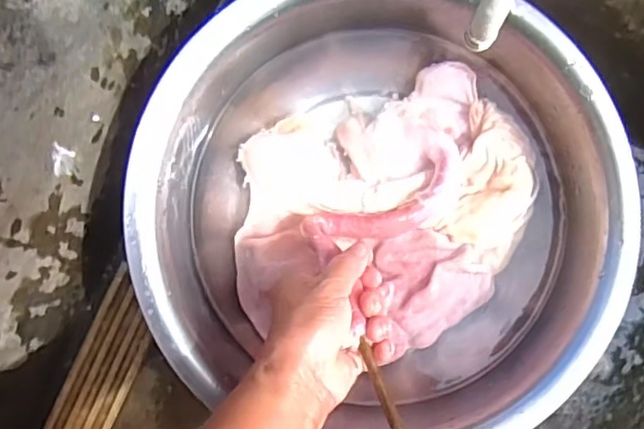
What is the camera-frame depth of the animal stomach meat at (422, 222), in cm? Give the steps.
Edge pixels: (244, 181), (536, 181)
Physical size parallel to the image plane ≈ 22.3 cm
Size in pixels = 536 − 244 = 292 px
Focal length ≈ 600 px
Depth = focal length × physical size / size in pixels = 600 × 22.3 / 292 = 45.8 cm
